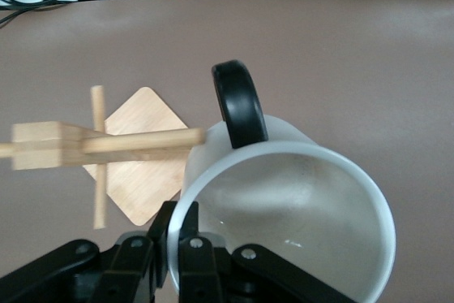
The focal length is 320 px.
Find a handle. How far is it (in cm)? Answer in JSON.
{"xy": [241, 114], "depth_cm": 13.3}
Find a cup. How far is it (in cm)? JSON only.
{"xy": [269, 188], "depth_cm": 20.4}
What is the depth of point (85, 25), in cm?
53.5
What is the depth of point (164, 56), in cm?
52.7
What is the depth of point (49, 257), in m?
0.107
